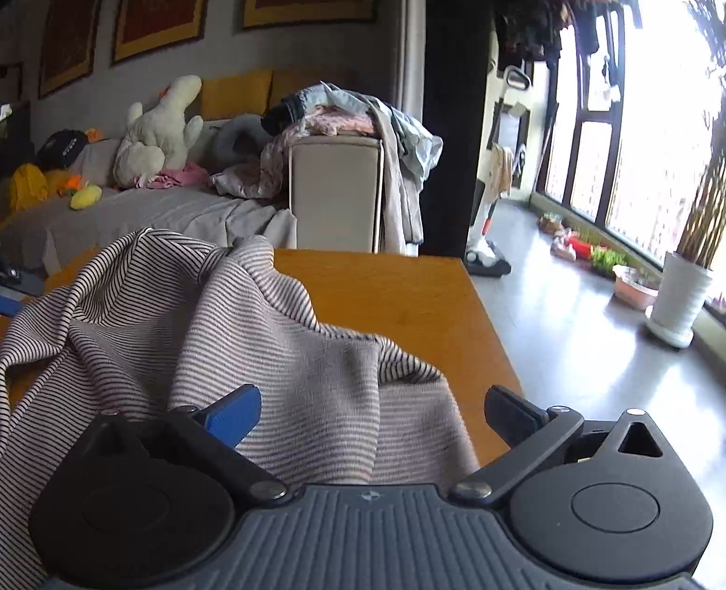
Check whether the distance from the camera to pixel <464, 129> exceeds 0.5 m. True or false?
true

Estimate depth: pixel <583, 82>. [m] Leave out the unit.
2.34

From the camera, how far is pixel <517, 64>, in m? Leave out the unit.
2.43

